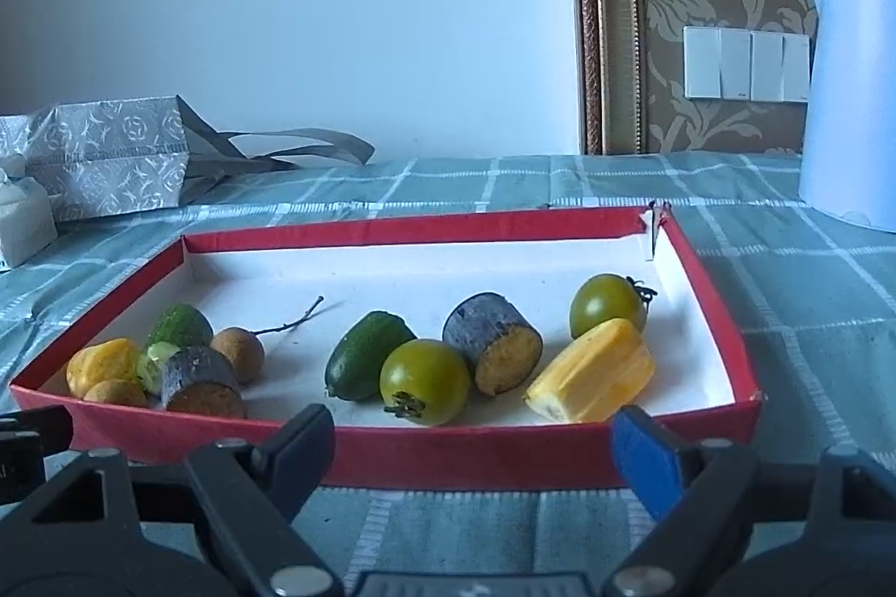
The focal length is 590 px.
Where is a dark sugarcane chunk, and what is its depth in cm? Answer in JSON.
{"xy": [487, 330], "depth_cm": 23.4}
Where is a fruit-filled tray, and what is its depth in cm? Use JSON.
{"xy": [544, 277], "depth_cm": 33.7}
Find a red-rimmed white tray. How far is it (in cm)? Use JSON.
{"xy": [414, 266], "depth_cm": 35.8}
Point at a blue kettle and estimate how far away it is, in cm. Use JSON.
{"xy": [888, 150], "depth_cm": 37.2}
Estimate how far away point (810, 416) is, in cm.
21.0
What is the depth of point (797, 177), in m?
0.525
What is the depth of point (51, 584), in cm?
4.6
